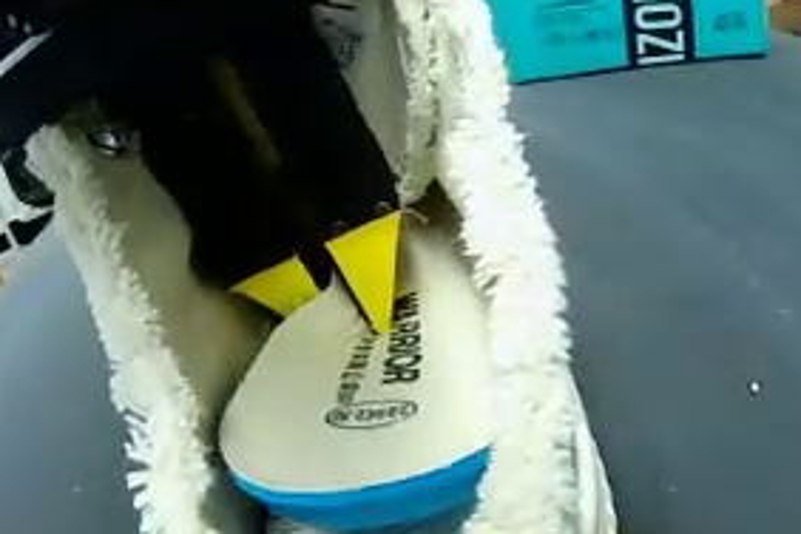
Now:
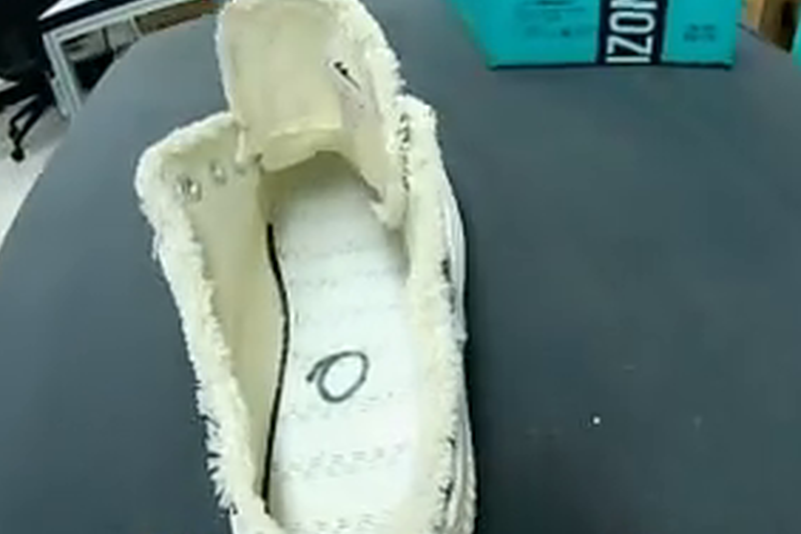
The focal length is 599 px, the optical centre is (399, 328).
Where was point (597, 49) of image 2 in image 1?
[628, 51]
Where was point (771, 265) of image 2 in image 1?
out of view
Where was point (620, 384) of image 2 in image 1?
[765, 345]
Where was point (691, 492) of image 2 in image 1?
out of view
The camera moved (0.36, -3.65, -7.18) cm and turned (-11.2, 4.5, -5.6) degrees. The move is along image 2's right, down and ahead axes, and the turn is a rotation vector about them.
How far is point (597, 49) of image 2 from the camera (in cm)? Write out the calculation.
Match in image 1: (628, 51)
Lens distortion: too large to triangulate
Estimated depth ≈ 42.3 cm
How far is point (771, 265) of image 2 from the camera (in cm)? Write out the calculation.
Match in image 1: out of view, so can't triangulate
Estimated depth ≈ 25.9 cm
